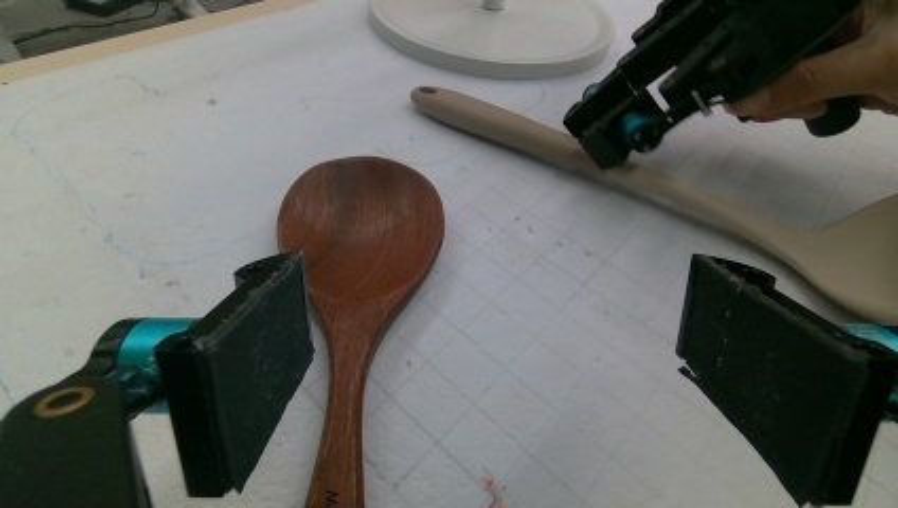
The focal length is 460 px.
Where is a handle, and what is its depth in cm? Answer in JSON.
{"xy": [462, 111], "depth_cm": 27.5}
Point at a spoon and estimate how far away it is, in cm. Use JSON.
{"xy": [361, 216], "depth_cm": 21.9}
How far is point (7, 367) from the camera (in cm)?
16.3
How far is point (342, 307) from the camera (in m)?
0.175
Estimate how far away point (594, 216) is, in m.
0.241
